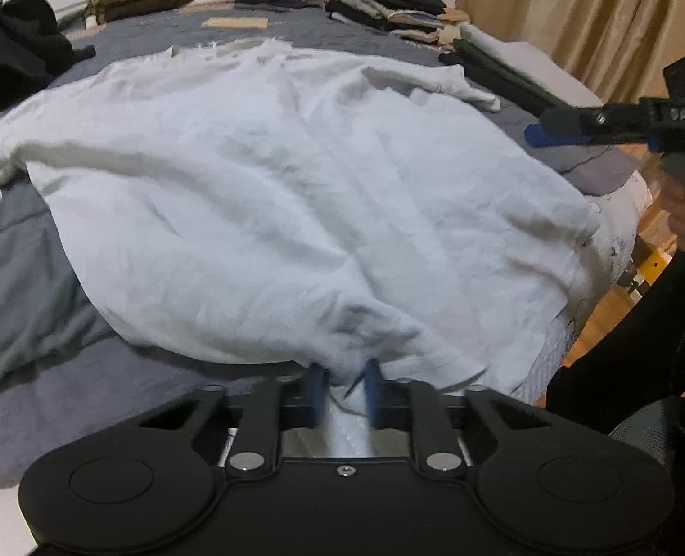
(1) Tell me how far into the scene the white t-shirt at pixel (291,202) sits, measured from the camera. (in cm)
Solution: Approximately 18.8cm.
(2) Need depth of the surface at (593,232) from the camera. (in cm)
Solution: Approximately 28.7cm.
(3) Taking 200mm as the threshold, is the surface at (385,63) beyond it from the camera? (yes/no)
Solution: Yes.
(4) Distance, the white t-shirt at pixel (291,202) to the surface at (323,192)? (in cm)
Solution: Approximately 1.9cm.
